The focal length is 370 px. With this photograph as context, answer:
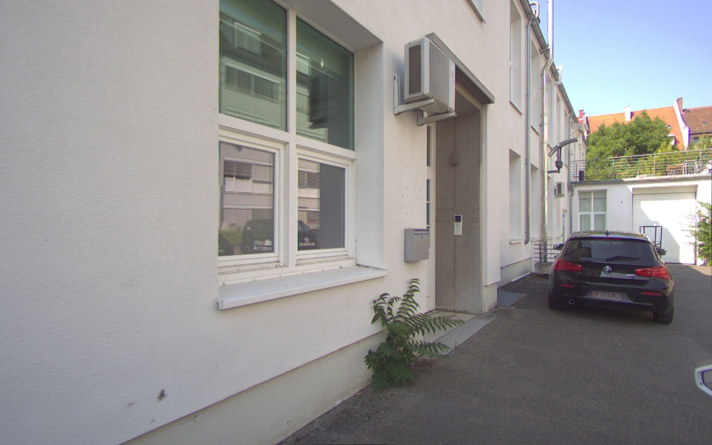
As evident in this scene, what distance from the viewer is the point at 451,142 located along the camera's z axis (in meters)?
6.27

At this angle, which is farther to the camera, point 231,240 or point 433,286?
point 433,286

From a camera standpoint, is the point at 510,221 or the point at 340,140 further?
the point at 510,221

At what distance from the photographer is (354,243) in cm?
365

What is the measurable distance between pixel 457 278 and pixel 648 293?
279 centimetres

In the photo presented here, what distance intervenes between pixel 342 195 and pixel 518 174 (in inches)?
349

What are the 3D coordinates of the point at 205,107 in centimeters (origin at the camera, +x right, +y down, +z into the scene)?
(-90, -66, 213)

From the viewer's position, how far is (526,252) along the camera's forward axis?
38.5 feet

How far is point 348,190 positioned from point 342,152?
37 centimetres

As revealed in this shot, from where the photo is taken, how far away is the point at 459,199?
6237 mm

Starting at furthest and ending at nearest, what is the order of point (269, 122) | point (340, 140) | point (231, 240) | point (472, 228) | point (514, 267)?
point (514, 267) → point (472, 228) → point (340, 140) → point (269, 122) → point (231, 240)

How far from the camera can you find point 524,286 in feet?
29.1

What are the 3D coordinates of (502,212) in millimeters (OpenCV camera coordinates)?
(3683, -316, 9341)

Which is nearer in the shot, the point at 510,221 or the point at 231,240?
the point at 231,240

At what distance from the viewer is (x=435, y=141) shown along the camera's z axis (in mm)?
6399

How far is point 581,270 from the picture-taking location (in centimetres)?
603

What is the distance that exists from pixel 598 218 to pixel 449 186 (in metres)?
17.7

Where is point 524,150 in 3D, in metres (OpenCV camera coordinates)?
(5.05, -2.20, 11.12)

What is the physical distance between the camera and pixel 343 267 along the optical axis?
362 centimetres

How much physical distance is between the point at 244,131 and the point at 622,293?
19.7 ft

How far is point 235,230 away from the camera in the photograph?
263 cm

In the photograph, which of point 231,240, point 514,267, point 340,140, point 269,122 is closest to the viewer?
point 231,240

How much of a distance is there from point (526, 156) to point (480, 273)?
7082 millimetres
